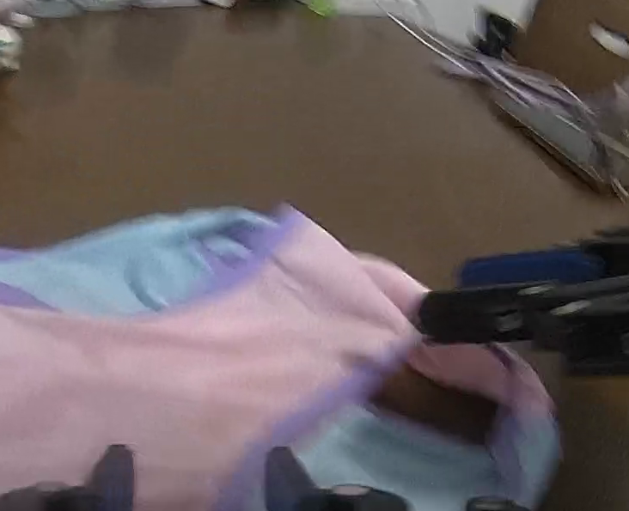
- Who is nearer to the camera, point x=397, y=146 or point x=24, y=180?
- Point x=24, y=180
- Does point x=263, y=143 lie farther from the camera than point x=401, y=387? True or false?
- True
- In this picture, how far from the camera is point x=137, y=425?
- 8.2 inches
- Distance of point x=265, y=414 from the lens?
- 9.0 inches
